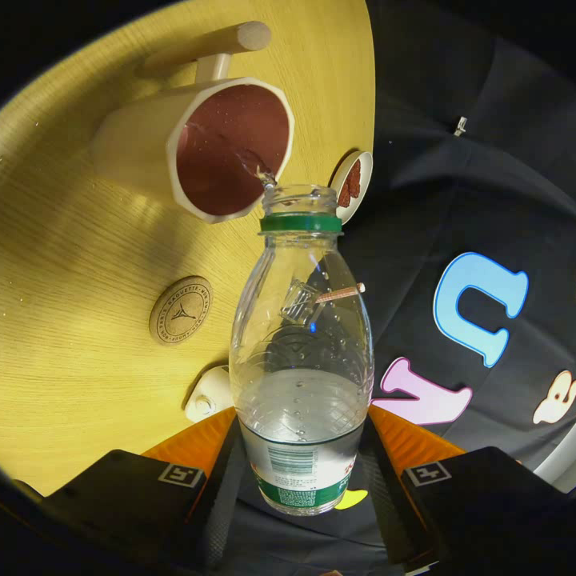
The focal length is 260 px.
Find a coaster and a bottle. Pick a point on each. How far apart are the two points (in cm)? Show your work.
Coaster: at (179, 313), depth ≈ 26.7 cm
Bottle: at (300, 337), depth ≈ 9.2 cm
Difference across the image ≈ 13.9 cm
Depth difference = 26.7 − 9.2 = 17.5 cm
Total distance = √(difference across the image² + depth difference²) = √(13.9² + 17.5²) = 22.3 cm
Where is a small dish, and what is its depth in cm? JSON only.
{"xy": [360, 154], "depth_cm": 45.6}
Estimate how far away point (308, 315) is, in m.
0.09
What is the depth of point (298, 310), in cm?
9.1
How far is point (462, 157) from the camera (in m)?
0.64
